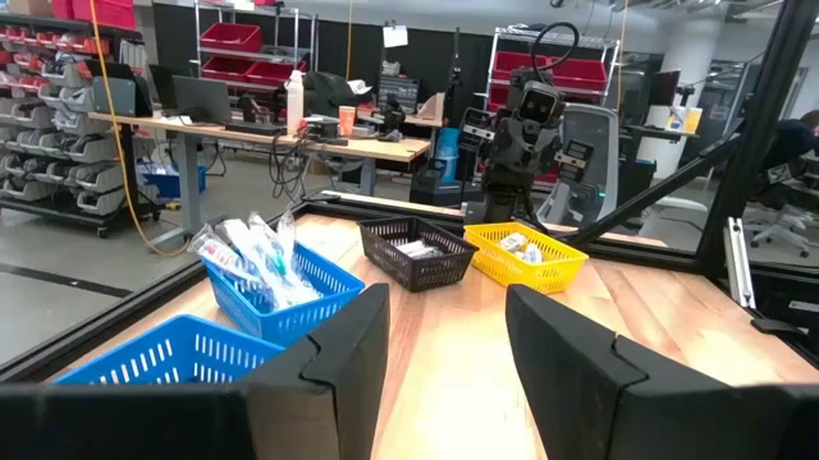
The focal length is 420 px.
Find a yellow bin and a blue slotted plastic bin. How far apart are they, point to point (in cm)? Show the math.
Yellow bin: pixel (547, 276), depth: about 53.7 cm
Blue slotted plastic bin: pixel (188, 352), depth: about 33.2 cm
Offset across the image: about 35.7 cm
Depth offset = 53.7 - 33.2 = 20.5 cm
Straight-line distance = sqrt(offset across the image^2 + depth offset^2) = sqrt(35.7^2 + 20.5^2) = 41.2 cm
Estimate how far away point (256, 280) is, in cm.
42.9
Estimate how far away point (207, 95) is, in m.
2.372
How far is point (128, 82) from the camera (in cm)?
227.3
